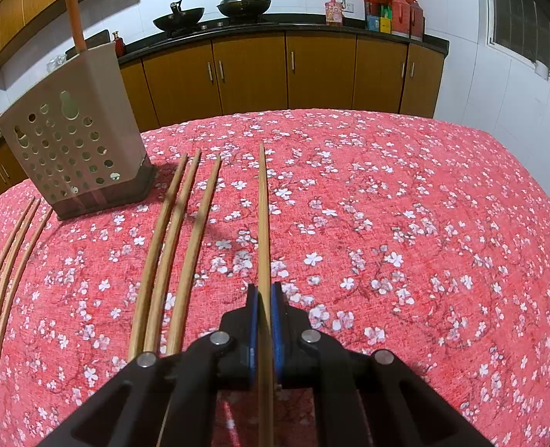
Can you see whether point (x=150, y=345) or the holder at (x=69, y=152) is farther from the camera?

holder at (x=69, y=152)

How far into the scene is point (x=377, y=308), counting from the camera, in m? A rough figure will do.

0.12

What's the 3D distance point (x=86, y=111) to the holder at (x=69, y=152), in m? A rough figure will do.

0.05

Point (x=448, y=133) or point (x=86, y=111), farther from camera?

point (x=448, y=133)

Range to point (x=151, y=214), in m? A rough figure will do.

0.18

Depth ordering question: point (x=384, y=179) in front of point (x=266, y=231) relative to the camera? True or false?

False

